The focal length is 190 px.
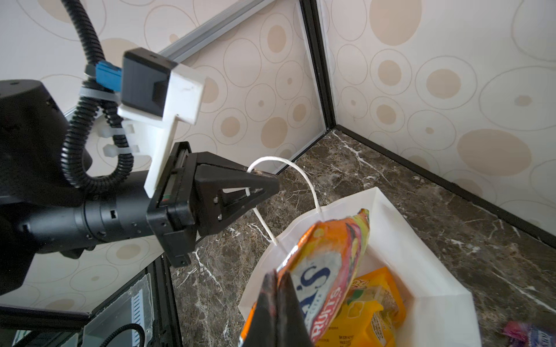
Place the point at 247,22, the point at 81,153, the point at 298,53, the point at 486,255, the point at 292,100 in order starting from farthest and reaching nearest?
the point at 292,100, the point at 298,53, the point at 247,22, the point at 486,255, the point at 81,153

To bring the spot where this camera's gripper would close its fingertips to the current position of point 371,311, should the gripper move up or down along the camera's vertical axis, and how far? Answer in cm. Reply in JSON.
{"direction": "down", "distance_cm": 14.2}

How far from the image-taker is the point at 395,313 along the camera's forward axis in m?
0.314

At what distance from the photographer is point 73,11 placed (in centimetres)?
13.2

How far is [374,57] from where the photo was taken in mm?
456

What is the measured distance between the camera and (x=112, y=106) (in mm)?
134

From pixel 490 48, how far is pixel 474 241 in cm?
32.7

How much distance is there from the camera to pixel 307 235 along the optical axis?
0.096 meters

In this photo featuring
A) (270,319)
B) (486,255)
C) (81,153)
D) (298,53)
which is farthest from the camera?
(298,53)

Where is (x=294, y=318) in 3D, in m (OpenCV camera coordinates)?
(0.006, 0.046, 0.066)

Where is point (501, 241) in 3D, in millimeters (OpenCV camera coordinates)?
(428, 125, 372)

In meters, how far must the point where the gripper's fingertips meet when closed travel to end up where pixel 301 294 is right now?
0.013

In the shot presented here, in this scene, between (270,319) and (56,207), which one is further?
(56,207)

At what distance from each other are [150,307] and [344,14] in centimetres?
87.7

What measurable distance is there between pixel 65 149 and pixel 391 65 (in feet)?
1.781

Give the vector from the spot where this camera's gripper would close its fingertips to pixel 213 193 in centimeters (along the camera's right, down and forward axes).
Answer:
(-5.5, -3.3, 7.5)

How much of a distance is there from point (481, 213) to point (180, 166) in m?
0.575

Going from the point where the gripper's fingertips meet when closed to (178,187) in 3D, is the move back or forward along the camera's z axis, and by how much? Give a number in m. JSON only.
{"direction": "forward", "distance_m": 0.057}

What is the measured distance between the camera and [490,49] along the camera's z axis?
0.963 ft

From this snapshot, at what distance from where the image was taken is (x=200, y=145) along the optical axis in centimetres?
54.0

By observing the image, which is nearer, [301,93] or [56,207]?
[56,207]

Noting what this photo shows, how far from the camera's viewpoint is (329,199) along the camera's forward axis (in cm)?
55.0

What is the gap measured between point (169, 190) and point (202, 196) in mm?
26

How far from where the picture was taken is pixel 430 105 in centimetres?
42.0

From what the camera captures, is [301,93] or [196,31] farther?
[301,93]

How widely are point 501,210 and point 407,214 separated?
17.4 centimetres

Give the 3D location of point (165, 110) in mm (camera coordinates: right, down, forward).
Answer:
(-74, -38, 128)
